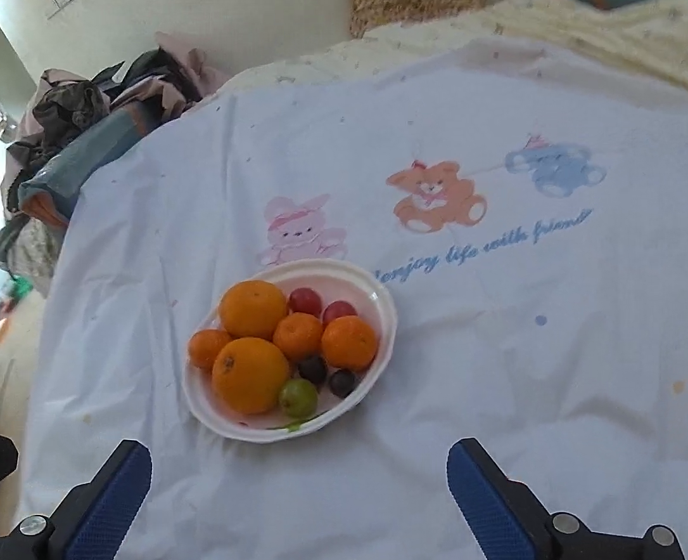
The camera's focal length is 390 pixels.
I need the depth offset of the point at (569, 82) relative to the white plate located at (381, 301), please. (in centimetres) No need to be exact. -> about 23 centimetres
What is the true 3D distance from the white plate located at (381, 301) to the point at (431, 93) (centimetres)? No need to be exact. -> about 50 centimetres
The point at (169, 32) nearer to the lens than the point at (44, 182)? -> no
